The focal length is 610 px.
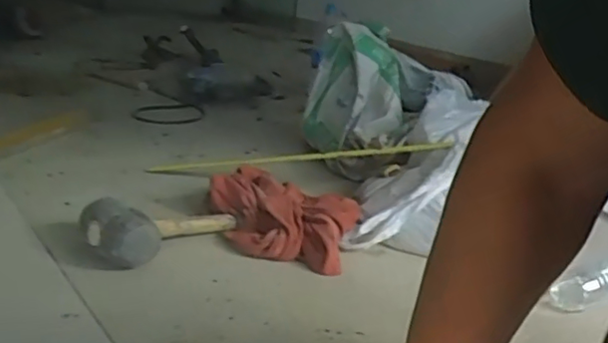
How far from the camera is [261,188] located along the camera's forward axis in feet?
3.323

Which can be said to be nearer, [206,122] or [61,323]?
[61,323]

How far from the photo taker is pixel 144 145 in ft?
4.459

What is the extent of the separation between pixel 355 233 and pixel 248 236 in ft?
0.552

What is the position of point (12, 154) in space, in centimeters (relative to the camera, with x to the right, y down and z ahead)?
(-55.6, -3.3, 116.2)

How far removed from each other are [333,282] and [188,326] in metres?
0.230

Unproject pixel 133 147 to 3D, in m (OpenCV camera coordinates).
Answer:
(-0.371, -0.053, 1.323)

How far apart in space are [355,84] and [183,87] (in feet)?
2.168

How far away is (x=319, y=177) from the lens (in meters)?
1.239

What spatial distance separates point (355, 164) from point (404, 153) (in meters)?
0.145

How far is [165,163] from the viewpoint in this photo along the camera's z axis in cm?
123.9

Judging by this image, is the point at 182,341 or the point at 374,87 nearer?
the point at 182,341

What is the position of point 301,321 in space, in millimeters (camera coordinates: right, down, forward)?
(-3, 188, 763)

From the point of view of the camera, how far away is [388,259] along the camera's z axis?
0.959 meters

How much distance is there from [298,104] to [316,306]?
1.168m

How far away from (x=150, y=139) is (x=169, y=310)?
73.0 cm

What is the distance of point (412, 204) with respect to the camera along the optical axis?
37.95 inches

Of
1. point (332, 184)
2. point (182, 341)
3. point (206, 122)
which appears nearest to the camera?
point (182, 341)

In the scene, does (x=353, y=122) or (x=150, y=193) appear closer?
(x=150, y=193)

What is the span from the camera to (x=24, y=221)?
93.4 cm

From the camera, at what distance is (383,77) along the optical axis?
50.71 inches

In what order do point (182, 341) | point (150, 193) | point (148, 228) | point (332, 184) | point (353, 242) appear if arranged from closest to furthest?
point (182, 341)
point (148, 228)
point (353, 242)
point (150, 193)
point (332, 184)

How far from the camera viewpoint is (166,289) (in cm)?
79.2
